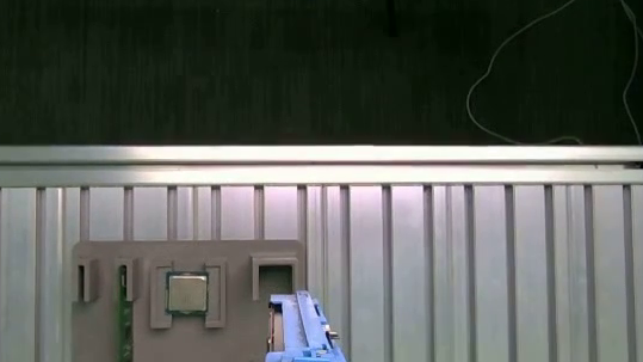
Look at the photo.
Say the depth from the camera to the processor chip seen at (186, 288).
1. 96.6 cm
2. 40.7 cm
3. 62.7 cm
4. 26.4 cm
2
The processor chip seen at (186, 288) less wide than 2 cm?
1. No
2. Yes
1
